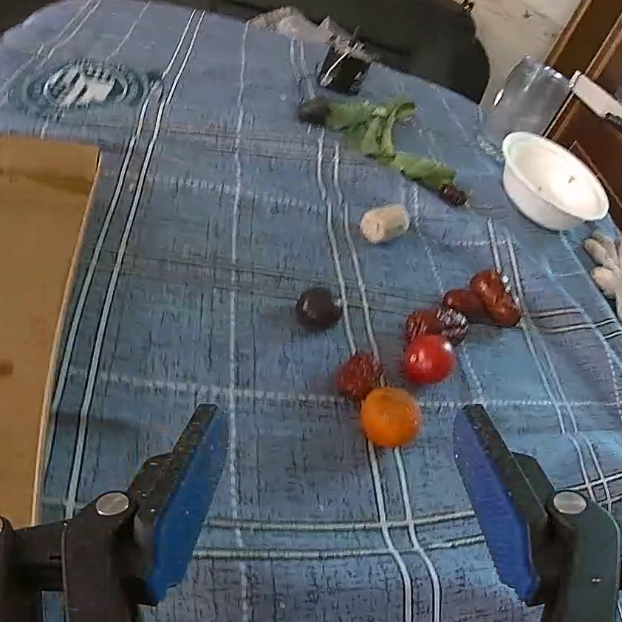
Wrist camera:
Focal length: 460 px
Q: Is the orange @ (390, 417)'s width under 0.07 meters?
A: Yep
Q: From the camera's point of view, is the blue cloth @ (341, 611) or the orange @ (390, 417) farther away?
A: The orange is further.
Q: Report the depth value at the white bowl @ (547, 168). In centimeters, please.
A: Roughly 53 centimeters from the viewpoint.
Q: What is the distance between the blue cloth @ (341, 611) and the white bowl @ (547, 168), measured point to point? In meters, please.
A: About 0.54 meters apart.
